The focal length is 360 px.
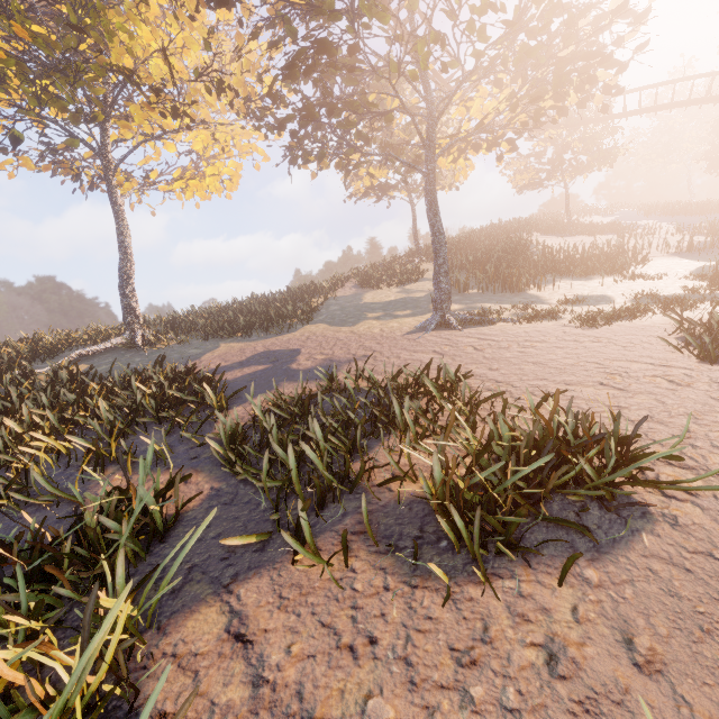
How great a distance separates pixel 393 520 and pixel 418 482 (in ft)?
2.76

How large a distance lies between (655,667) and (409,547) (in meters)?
2.15

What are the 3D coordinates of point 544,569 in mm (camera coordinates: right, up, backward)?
(1853, -2101, -3605)

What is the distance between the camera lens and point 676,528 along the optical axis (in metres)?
3.96

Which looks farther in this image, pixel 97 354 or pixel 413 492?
pixel 97 354

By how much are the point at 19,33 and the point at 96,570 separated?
52.5ft

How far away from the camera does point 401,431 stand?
6395 mm

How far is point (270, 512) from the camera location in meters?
4.78

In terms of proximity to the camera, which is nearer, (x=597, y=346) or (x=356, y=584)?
(x=356, y=584)

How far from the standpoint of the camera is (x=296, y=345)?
14.9 meters

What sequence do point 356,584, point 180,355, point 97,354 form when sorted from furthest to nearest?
point 97,354
point 180,355
point 356,584

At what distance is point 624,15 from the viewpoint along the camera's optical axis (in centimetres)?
1375

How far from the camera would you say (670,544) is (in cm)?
378

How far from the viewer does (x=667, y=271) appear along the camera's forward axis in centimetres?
1919

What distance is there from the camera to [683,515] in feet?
13.5

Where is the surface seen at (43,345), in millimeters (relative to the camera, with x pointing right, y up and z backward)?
(-14927, 663, -16969)

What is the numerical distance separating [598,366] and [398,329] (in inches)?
312

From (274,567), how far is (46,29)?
835 inches

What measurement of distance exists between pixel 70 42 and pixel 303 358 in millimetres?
14914

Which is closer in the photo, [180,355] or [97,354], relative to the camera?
[180,355]

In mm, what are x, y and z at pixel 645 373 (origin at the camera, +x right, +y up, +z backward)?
(6468, -318, -8133)

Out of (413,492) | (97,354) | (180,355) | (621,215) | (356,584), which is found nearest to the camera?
(356,584)

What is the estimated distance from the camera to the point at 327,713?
263cm
